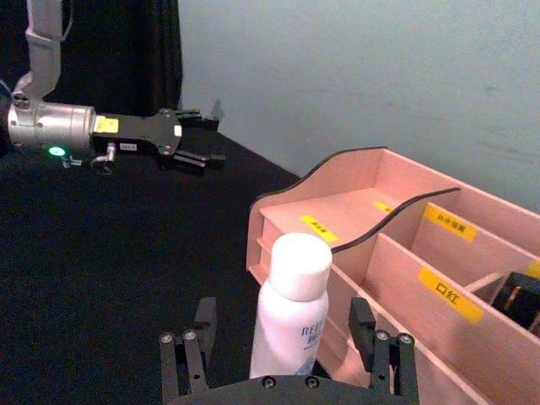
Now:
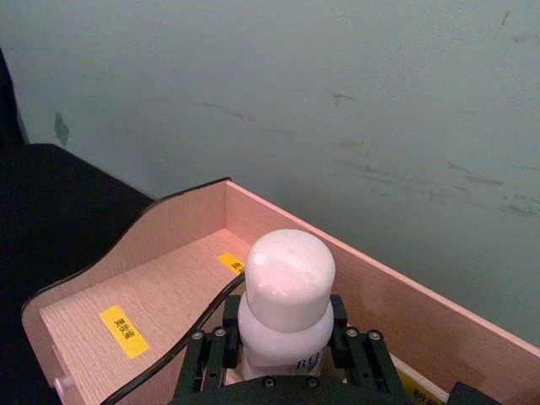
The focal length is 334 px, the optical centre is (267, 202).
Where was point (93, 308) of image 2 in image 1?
[294, 213]
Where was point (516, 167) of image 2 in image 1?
out of view
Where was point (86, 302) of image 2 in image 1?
[288, 210]
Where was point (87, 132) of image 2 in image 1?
[241, 116]
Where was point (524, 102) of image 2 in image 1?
out of view
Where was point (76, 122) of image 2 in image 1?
[232, 108]
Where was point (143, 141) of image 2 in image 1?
[293, 124]
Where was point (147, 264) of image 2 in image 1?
[321, 198]
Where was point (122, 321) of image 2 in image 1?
[316, 223]
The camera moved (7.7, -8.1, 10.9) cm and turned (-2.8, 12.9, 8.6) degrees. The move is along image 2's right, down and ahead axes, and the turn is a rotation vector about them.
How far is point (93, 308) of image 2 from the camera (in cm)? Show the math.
Match in image 1: (294, 213)
Lens distortion: small
With the camera's turn undone = (294, 213) rotated by (2.8, -12.9, -8.6) degrees = (219, 198)
Parallax in x = 219 - 93 = 126 px
Pixels from centre = 219 - 267 = -48 px
Depth = (focal length · move right - pixels from centre · move ahead) / parallax = (334 · 7.7 - (-48) · 10.9) / 126 = (2571.8 - (-523.2)) / 126 = 3095 / 126 = 24.6 cm
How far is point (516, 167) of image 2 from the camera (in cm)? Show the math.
Match in image 1: out of view, so can't triangulate
Depth by eye ≈ 23.5 cm
